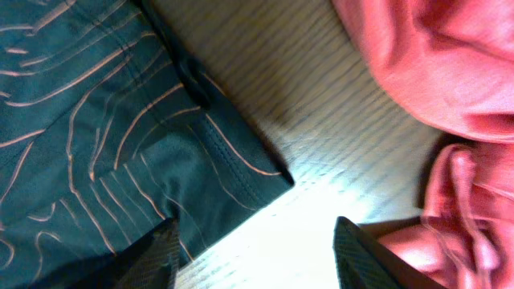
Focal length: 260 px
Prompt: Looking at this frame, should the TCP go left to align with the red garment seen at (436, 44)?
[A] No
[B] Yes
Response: A

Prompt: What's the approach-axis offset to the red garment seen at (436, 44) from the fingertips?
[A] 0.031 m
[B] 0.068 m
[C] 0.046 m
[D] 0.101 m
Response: A

